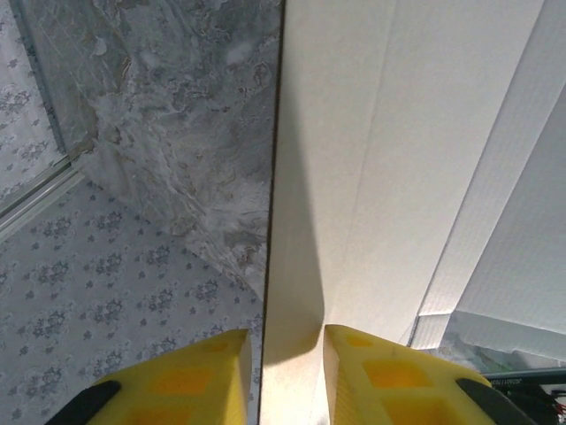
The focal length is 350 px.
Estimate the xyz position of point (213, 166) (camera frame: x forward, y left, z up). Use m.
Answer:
(0.415, 0.085, 0.056)

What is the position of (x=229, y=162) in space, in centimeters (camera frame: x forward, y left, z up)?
(39.5, 6.2, 5.7)

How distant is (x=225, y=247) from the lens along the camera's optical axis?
56.0cm

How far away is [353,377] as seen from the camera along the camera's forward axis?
6.5cm

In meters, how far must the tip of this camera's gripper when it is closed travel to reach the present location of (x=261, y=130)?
0.268

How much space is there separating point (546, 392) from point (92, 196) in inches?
30.62

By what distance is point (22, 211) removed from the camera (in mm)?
607

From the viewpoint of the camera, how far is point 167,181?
0.497 m

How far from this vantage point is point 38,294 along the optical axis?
22.51 inches

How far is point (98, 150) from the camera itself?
1.755ft

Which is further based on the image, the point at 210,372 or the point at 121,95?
the point at 121,95

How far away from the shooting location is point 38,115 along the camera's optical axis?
1.752 feet

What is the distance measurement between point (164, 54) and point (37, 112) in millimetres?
337

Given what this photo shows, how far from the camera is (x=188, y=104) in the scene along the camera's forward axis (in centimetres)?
35.9

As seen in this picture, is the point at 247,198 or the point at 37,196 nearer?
the point at 247,198

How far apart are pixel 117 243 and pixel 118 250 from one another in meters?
0.015

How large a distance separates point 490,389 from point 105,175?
0.639 m

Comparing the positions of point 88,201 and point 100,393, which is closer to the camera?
point 100,393

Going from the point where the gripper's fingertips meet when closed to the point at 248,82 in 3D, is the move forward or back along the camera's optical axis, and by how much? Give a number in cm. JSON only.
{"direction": "forward", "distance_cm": 20.8}

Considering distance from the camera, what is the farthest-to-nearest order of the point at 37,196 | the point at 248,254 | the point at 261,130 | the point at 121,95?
1. the point at 37,196
2. the point at 248,254
3. the point at 121,95
4. the point at 261,130

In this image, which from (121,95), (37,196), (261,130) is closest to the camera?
(261,130)

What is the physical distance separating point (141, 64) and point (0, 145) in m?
0.325

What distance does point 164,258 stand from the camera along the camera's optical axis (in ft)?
2.192

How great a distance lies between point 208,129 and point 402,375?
0.342 m

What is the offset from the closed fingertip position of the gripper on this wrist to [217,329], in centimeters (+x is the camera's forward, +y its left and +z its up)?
(54.8, 12.4, -18.2)

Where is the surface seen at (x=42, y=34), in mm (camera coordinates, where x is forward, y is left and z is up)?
(394, 279, 206)

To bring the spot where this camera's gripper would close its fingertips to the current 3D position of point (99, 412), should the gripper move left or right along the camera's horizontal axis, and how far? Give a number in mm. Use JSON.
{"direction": "left", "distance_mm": 31}
